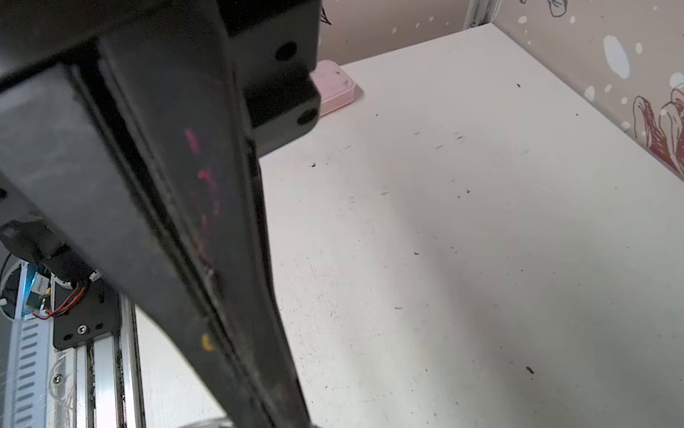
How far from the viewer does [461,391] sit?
0.382 meters

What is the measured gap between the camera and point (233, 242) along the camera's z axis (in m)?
0.067

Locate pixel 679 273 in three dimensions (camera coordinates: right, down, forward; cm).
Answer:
(37.5, 6.5, 47.1)

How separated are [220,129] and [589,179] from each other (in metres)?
0.596

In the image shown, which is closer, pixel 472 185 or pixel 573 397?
pixel 573 397

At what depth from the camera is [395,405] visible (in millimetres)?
371

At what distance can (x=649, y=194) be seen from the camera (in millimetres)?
539

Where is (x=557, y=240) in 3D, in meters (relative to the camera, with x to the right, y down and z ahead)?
(0.257, 0.032, 0.494)

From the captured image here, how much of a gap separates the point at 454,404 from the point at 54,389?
0.411m

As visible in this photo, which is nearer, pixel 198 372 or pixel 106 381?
pixel 198 372

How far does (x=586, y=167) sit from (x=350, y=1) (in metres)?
0.459

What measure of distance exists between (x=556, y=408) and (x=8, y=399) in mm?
553

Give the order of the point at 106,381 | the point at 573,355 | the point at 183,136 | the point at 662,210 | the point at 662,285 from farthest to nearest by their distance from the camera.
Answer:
the point at 662,210 → the point at 662,285 → the point at 573,355 → the point at 106,381 → the point at 183,136

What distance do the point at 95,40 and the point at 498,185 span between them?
54.2cm

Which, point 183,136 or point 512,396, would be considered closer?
point 183,136

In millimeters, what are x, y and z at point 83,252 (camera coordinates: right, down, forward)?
(-45, 6, 61)

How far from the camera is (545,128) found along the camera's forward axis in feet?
2.010

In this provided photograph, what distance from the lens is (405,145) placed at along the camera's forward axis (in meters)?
0.588

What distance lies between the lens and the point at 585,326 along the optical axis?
42.8cm

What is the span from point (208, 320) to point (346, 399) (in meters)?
0.343

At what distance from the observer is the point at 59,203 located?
0.060 metres

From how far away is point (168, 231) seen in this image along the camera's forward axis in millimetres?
66

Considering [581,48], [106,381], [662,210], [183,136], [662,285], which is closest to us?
[183,136]
